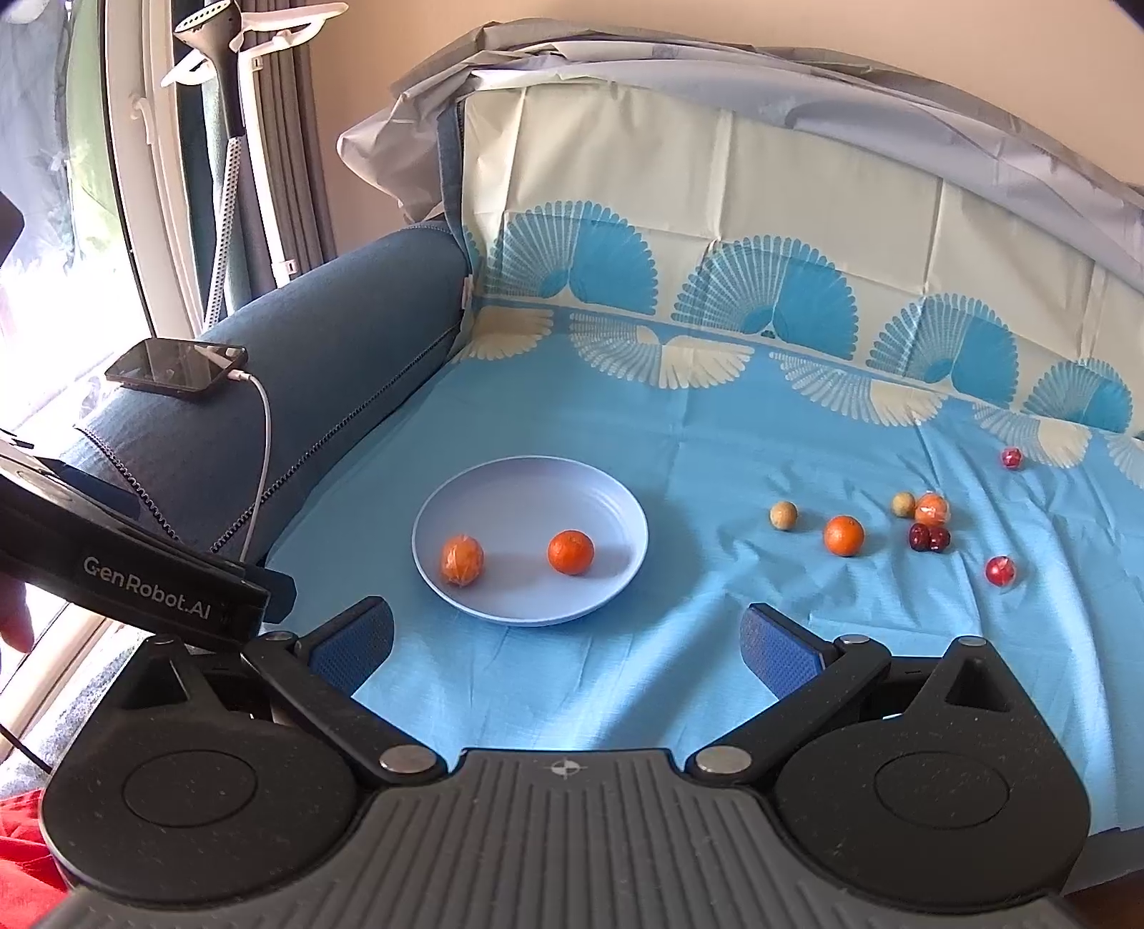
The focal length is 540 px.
Say someone nudges the phone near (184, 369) straight away from the middle of the picture. Would it slide left or right?
(a) left
(b) right
Answer: (a)
Say the blue patterned cloth near (768, 424) is blown leftward. Does it drift toward the edge or the middle of the image?
(a) the middle
(b) the edge
Answer: (a)
